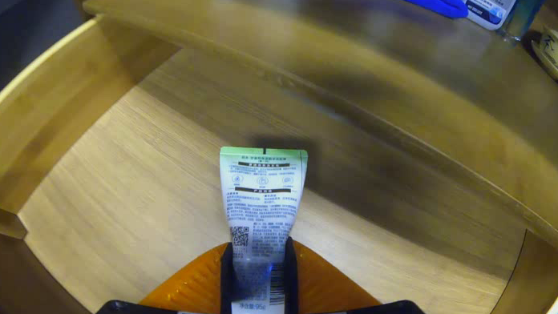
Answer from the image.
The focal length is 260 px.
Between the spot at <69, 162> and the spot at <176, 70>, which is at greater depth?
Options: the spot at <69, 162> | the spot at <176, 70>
the spot at <176, 70>
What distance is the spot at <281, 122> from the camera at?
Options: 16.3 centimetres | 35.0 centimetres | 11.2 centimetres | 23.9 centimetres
23.9 centimetres
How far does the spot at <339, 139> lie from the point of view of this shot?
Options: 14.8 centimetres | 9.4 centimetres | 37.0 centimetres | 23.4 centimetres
23.4 centimetres
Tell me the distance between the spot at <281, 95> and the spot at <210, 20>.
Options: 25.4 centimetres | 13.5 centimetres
13.5 centimetres
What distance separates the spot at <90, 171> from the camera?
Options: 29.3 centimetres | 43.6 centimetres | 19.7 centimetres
19.7 centimetres
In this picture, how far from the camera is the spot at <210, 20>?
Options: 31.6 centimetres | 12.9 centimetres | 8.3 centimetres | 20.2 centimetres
12.9 centimetres
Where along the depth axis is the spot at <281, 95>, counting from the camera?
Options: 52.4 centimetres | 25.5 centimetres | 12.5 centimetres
25.5 centimetres
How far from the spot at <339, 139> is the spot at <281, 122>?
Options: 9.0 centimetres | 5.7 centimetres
5.7 centimetres
